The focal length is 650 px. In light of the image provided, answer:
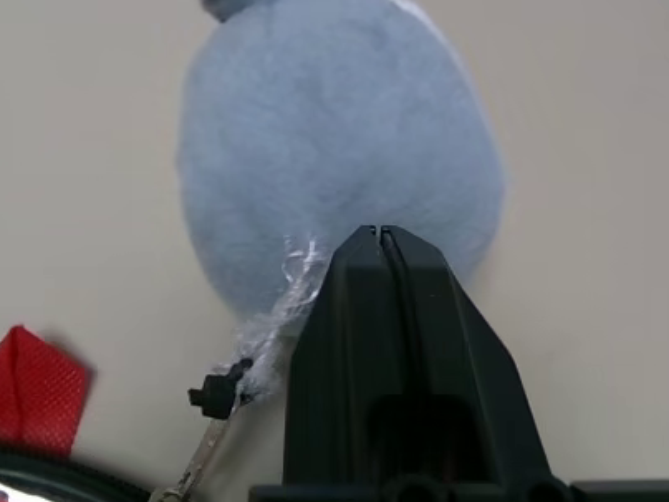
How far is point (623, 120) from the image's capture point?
21.3cm

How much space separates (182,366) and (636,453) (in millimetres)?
123

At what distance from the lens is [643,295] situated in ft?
0.633

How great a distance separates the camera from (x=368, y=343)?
0.303ft

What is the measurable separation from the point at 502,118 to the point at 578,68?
37 mm

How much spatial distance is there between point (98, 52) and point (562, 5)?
15.9 cm

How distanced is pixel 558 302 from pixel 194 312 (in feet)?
0.338

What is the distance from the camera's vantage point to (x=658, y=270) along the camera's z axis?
19.6cm

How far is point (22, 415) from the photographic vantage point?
0.155 meters

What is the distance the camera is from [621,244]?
0.198 m

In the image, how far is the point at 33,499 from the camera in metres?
0.147

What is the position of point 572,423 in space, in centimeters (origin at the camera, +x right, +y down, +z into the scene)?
(6.4, 4.7, 17.7)

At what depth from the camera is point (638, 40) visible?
22.6cm

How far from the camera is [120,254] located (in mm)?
172

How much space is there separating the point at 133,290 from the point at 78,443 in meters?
0.038

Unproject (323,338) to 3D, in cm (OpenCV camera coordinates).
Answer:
(-0.2, 1.3, 9.8)

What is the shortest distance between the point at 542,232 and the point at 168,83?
12.1 centimetres

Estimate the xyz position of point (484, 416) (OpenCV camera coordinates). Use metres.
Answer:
(0.019, 0.020, 0.081)
